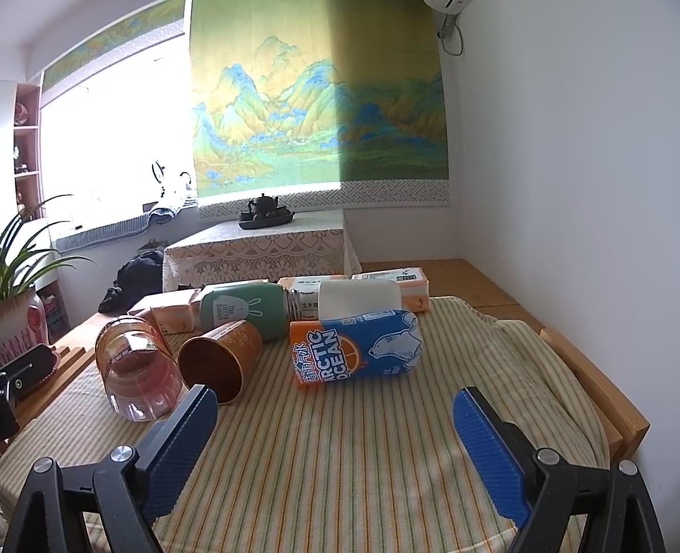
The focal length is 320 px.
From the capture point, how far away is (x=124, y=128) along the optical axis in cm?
173.8

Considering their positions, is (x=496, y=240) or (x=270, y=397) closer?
(x=270, y=397)

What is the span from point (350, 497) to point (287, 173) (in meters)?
1.706

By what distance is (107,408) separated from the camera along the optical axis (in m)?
0.259

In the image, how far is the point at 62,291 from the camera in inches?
73.10

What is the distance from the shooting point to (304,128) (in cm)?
160.9

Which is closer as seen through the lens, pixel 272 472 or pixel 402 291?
pixel 272 472

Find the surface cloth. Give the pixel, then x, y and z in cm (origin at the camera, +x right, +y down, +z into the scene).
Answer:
(358, 458), at (1.5, 13.9, 21.4)

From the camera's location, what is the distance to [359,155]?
1.661 m

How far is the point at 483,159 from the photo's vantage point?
1396 millimetres

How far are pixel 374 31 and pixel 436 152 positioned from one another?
2.699ft

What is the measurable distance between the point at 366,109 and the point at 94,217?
219.1cm

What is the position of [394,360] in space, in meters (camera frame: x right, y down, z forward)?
(0.052, 0.078, 0.287)

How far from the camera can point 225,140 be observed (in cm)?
162.1

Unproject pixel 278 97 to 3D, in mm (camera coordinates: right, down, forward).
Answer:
(-335, -1005, 1548)

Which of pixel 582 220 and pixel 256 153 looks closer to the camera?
pixel 582 220

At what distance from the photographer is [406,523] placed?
153 mm

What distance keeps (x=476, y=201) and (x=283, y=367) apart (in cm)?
152.7
